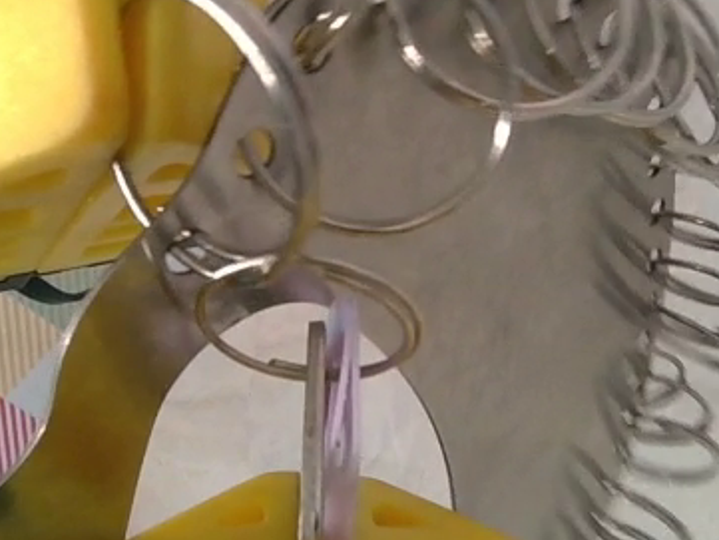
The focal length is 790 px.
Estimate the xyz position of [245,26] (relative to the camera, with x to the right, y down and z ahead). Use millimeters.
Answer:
(-8, -18, 57)

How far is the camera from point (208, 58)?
0.186 ft

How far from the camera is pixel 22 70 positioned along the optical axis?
53 mm

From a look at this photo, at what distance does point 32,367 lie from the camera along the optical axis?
0.740 m

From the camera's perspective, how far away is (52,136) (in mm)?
54

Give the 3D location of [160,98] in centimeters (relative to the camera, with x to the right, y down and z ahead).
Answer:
(-1.4, -1.2, 5.4)

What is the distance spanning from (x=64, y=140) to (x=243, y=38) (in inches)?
0.59

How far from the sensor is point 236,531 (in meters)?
0.078

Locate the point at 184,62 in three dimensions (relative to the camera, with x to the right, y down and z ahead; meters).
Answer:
(-0.013, -0.015, 0.055)

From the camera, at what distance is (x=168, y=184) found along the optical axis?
0.064 meters

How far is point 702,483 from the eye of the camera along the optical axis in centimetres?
36.3

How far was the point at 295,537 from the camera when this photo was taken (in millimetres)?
76

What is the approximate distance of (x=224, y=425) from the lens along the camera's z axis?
2.037 feet
